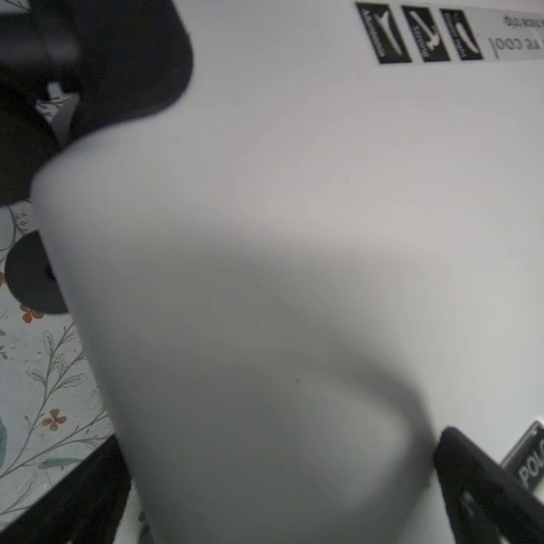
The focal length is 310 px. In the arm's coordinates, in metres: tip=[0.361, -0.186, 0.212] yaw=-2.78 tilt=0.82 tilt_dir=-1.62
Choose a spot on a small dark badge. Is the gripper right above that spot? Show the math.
Small dark badge: at (530, 459)
Going straight down, the gripper lands at: (281, 448)
Gap right in the image ≈ 0.091 m
Gap up in the image ≈ -0.009 m
Image right, in the arm's axes = (cos(yaw), sin(yaw)) = (cos(-2.78), sin(-2.78)) = (-0.935, -0.354)
Image up, in the arm's axes = (-sin(yaw), cos(yaw)) = (0.354, -0.935)
Move = gap right × image right + gap up × image up = 0.091 × (-0.935, -0.354) + (-0.009) × (0.354, -0.935) = (-0.088, -0.024) m
New position = tip + move = (0.361, -0.186) + (-0.088, -0.024) = (0.273, -0.210) m
Distance to move = √((-0.088)² + (-0.024)²) = 0.091 m
Lined up (within 0.02 m)? 0.091 ≥ 0.02, so no
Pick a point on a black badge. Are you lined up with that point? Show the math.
Black badge: at (379, 36)
Going straight down, the gripper lands at: (281, 448)
Gap right in the image ≈ 0.027 m
Gap up in the image ≈ 0.133 m
Image right, in the arm's axes = (cos(yaw), sin(yaw)) = (cos(-2.78), sin(-2.78)) = (-0.935, -0.354)
Image up, in the arm's axes = (-sin(yaw), cos(yaw)) = (0.354, -0.935)
Move = gap right × image right + gap up × image up = 0.027 × (-0.935, -0.354) + 0.133 × (0.354, -0.935) = (0.022, -0.134) m
New position = tip + move = (0.361, -0.186) + (0.022, -0.134) = (0.383, -0.320) m
Distance to move = √(0.022² + (-0.134)²) = 0.136 m
Lined up (within 0.02 m)? 0.136 ≥ 0.02, so no
